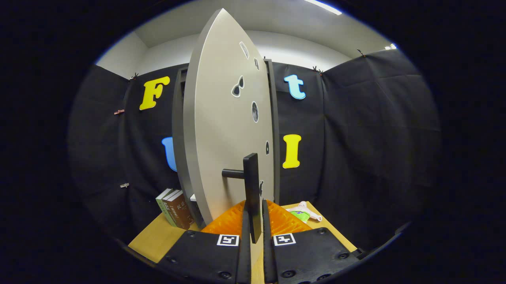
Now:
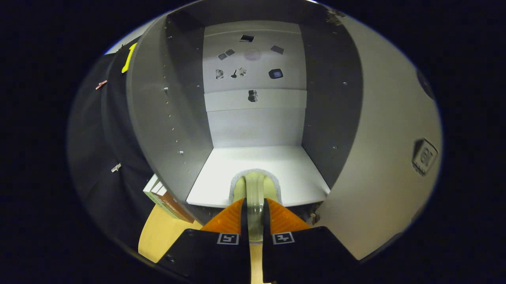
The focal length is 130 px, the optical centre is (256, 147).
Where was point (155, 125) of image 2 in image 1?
[182, 157]
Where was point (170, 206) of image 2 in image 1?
[174, 212]
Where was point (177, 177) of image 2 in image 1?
[187, 185]
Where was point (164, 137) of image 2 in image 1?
[185, 163]
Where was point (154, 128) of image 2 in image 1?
[181, 158]
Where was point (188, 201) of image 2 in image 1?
[190, 199]
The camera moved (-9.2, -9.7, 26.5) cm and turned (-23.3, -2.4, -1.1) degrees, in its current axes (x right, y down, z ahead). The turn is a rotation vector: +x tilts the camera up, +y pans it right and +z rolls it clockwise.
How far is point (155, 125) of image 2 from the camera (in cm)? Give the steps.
Match in image 1: (182, 157)
Lens distortion: too large to triangulate
Depth by eye ≈ 17.4 cm
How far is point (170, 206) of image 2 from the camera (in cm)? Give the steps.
Match in image 1: (174, 212)
Lens distortion: too large to triangulate
Depth by eye ≈ 34.4 cm
